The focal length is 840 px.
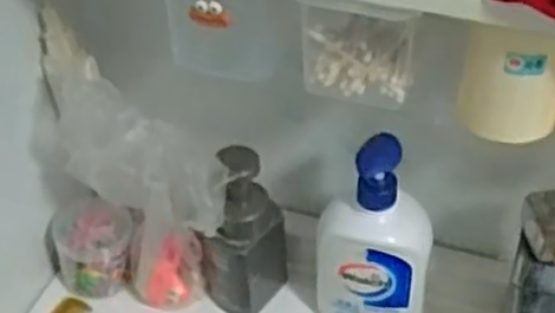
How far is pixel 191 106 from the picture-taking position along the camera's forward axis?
700 mm

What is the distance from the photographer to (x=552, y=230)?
55.6cm

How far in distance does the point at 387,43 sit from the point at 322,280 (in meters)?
0.22

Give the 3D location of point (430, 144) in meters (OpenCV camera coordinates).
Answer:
(0.126, -0.010, 0.683)

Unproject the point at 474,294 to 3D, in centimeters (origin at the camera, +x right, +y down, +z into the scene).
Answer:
(16.5, 11.6, 69.3)

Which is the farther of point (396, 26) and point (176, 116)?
point (176, 116)

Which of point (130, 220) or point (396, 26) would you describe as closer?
point (396, 26)

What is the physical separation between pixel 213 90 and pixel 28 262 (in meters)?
0.21

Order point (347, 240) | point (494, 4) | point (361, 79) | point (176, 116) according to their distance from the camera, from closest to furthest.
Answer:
point (494, 4) → point (361, 79) → point (347, 240) → point (176, 116)

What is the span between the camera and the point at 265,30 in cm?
65.8

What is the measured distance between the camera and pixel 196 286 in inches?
28.85

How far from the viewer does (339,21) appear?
1.895 feet

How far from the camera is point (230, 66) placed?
0.67 meters

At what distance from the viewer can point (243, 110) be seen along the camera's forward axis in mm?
693

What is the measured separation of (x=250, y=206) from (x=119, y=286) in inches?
6.48

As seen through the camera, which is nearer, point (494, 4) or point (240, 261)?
point (494, 4)

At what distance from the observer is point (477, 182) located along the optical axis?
0.68m

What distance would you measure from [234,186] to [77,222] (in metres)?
0.17

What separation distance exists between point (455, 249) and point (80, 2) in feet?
1.22

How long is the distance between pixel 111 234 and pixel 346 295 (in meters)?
0.21

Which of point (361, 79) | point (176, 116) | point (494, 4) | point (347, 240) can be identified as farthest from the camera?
point (176, 116)

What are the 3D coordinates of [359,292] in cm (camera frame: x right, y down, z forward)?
(6.5, 10.8, 66.1)

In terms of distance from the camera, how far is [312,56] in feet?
1.74
